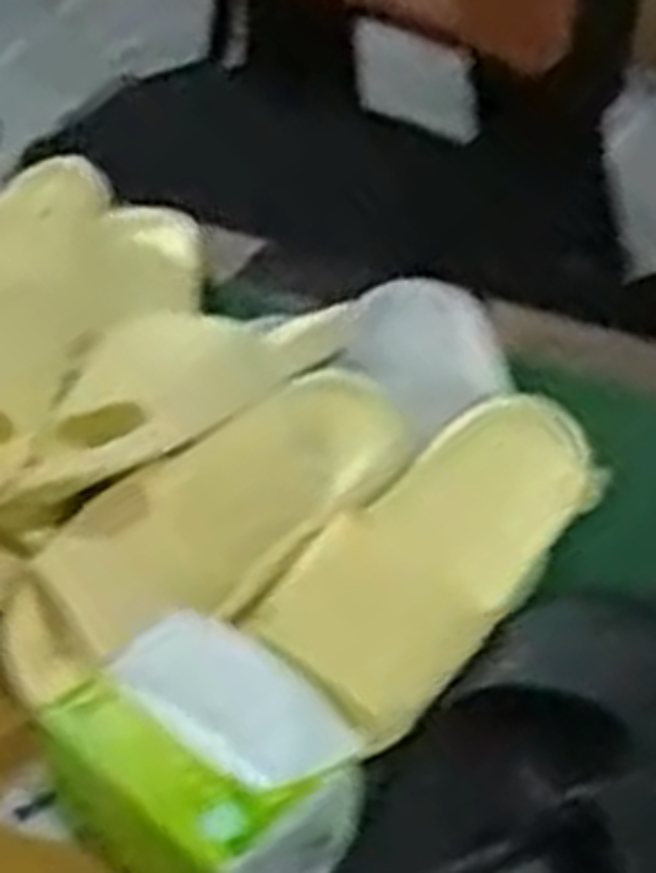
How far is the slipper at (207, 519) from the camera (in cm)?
98.4
